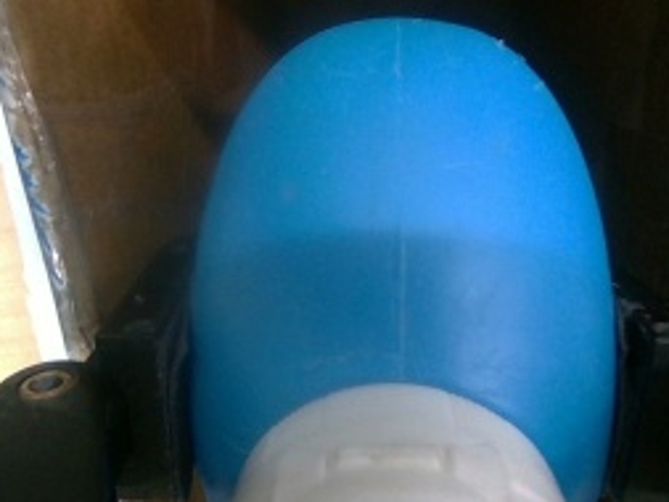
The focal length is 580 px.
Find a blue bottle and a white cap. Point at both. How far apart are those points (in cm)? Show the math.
Blue bottle: at (403, 249), depth ≈ 6.9 cm
White cap: at (374, 453), depth ≈ 5.6 cm
Offset in the image plane ≈ 2.0 cm
Depth offset = 6.9 − 5.6 = 1.3 cm
Total distance = √(offset in the image plane² + depth offset²) = √(2.0² + 1.3²) = 2.4 cm
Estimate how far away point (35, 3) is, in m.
0.07
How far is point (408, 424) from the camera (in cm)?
5.9
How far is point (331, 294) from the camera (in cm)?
7.0
